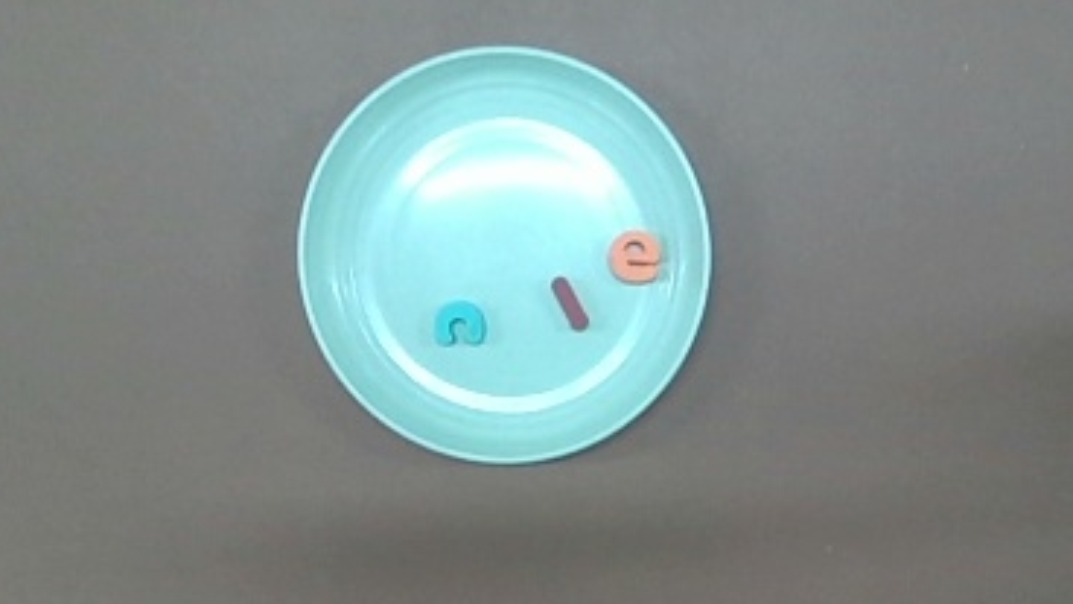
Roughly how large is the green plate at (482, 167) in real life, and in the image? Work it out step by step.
Real span ≈ 19.9 cm
Edge pixels: (504, 48), (504, 465)
Span in pixels = 465 - 48 = 417 px
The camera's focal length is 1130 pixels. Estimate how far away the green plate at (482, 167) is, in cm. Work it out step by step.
Depth = focal length * real span / span in pixels = 1130 * 19.9 / 417 = 53.9 cm
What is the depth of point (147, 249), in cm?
56.6
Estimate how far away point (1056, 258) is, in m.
0.564
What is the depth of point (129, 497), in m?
0.585
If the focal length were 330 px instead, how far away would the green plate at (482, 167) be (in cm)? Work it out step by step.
Depth = focal length * real span / span in pixels = 330 * 19.9 / 417 = 15.7 cm
